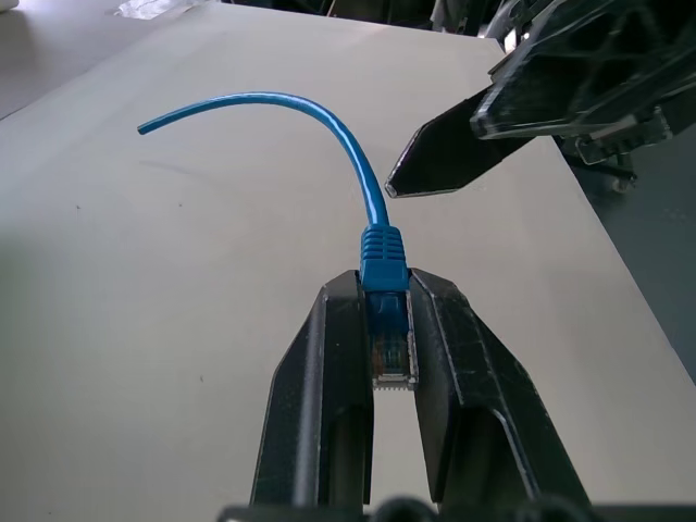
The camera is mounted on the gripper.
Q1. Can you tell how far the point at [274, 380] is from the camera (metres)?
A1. 0.067

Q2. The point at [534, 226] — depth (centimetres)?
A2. 24.1

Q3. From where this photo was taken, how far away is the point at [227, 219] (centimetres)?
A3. 22.1

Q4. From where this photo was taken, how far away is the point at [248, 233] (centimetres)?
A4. 21.4

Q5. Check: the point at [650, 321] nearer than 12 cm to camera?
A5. No.

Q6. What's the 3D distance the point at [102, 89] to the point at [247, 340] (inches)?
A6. 10.4

